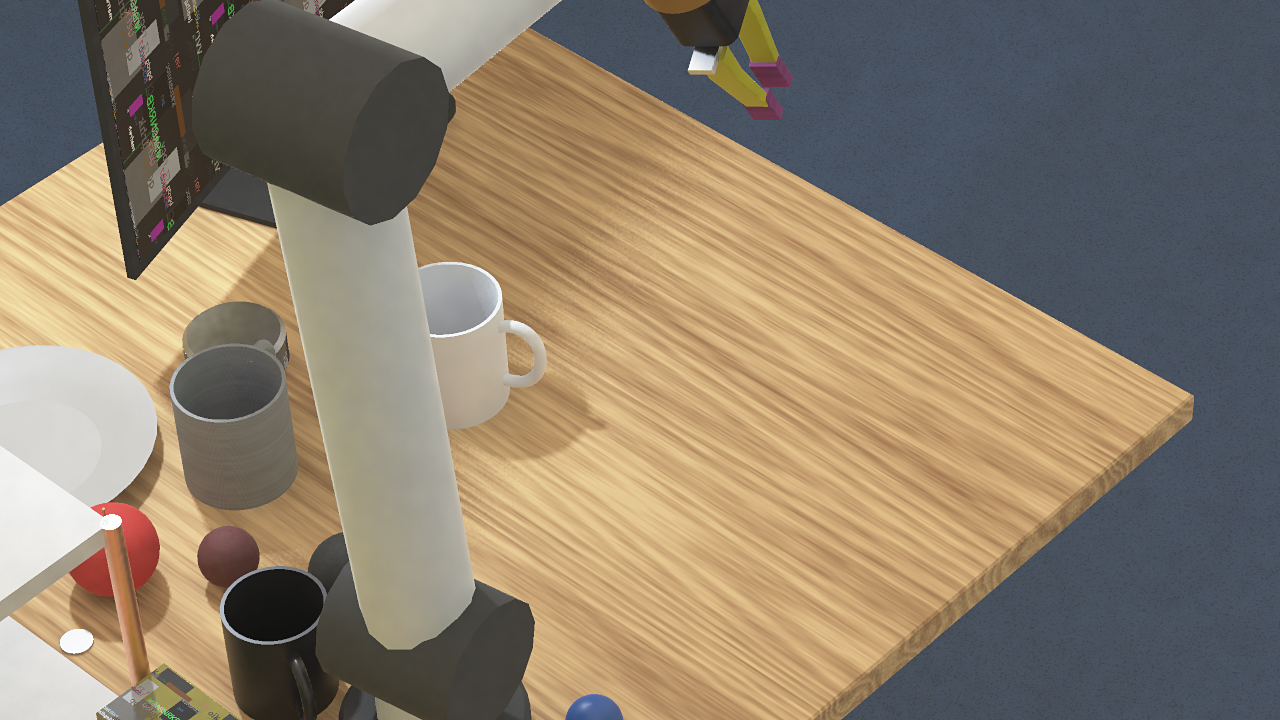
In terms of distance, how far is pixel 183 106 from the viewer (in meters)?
2.84

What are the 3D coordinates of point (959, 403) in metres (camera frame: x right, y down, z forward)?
(0.257, 0.035, 2.841)

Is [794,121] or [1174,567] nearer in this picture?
[1174,567]

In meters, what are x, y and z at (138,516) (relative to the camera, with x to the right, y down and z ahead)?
(-0.382, 0.119, 2.695)

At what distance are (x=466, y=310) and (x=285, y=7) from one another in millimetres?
738

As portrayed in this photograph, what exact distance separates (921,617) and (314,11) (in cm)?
77.4

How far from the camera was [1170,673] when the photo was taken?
3754 millimetres

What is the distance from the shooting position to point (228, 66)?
6.958ft

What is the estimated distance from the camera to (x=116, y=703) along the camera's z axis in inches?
99.84

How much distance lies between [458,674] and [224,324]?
21.61 inches

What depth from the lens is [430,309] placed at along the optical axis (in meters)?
2.87

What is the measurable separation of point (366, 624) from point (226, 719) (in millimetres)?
133

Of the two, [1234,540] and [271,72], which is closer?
[271,72]

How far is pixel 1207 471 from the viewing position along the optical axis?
156.59 inches

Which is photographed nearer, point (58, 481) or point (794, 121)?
point (58, 481)

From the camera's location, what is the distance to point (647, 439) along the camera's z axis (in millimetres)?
2824

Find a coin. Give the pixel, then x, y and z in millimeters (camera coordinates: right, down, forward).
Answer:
(76,642), at (-427, 214, 2679)

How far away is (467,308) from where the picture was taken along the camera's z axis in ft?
9.41
